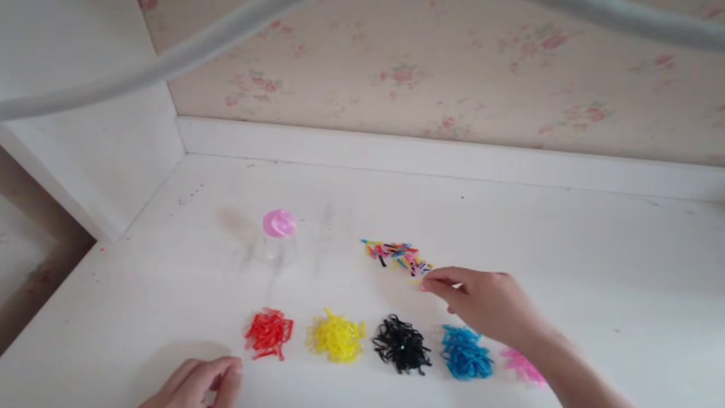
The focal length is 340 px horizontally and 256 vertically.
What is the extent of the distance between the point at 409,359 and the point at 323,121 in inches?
19.64

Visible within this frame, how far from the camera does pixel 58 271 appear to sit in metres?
0.483

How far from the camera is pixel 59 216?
475 millimetres

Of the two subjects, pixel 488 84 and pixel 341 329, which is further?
pixel 488 84

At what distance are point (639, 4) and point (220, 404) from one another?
2.471ft

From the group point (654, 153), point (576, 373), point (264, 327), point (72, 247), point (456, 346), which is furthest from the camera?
point (654, 153)

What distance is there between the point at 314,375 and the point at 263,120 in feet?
1.727

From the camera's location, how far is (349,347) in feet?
1.255

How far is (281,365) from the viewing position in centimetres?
36.8

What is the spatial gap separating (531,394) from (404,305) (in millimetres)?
177

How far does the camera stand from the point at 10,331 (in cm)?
39.9

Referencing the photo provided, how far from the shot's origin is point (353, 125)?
60.9 cm

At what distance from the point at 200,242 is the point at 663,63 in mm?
758

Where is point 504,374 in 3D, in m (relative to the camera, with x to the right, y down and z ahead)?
(0.159, 0.258, 0.398)

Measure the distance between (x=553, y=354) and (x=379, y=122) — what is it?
1.616 feet

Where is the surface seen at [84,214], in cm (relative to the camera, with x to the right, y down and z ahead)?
(-35.3, 1.7, 39.5)

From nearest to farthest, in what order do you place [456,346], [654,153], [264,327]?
[264,327] → [456,346] → [654,153]

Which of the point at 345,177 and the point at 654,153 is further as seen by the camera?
the point at 654,153

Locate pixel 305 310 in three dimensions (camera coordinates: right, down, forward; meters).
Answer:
(-0.076, 0.180, 0.425)

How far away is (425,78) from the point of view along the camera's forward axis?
1.761 feet

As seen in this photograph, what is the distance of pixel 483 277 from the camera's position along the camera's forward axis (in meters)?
0.349

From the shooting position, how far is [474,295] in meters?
0.346
